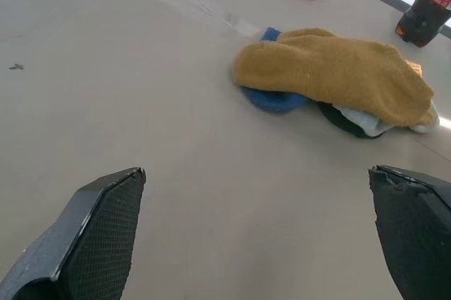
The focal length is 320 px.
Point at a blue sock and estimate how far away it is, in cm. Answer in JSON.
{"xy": [271, 98], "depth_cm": 28.5}
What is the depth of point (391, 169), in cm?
9.0
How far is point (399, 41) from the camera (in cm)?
52.9
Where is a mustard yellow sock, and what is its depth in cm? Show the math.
Pixel: (338, 71)
Opposite edges: (244, 47), (433, 96)
Span in the image = sqrt((433 - 244)**2 + (96 - 47)**2) = 195 px
Physical span ~ 17.4 cm
Depth = focal length * physical span / span in the image = 320 * 17.4 / 195 = 28.6 cm
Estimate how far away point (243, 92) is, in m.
0.301
